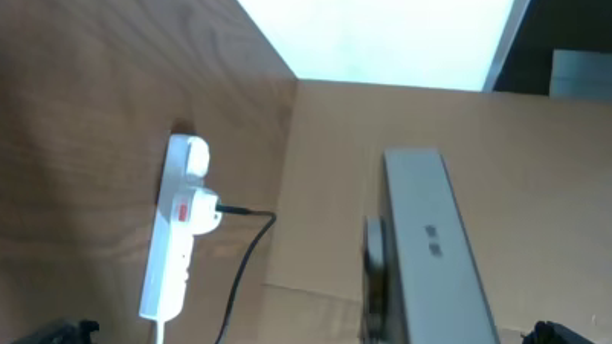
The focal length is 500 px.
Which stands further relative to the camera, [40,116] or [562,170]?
[562,170]

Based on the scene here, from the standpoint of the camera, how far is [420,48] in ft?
2.500

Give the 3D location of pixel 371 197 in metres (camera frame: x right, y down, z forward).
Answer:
(0.122, 0.048, 0.924)

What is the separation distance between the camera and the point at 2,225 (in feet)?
1.161

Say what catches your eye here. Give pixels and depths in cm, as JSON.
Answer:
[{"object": "cardboard wall", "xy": [322, 188], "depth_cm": 95.4}]

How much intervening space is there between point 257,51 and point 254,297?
43.7 cm

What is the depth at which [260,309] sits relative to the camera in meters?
0.944

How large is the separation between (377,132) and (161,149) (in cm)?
49.3

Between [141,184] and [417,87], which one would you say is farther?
[417,87]

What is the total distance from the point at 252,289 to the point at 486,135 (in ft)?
1.645

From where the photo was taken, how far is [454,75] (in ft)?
2.782

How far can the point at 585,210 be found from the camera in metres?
0.817

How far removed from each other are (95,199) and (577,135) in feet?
2.515

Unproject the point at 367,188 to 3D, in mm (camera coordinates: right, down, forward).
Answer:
(114, 31, 929)

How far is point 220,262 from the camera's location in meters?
0.742

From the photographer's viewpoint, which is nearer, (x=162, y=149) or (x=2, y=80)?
(x=2, y=80)

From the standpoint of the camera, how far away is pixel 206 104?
64.6 centimetres

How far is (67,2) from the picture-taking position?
1.274 feet
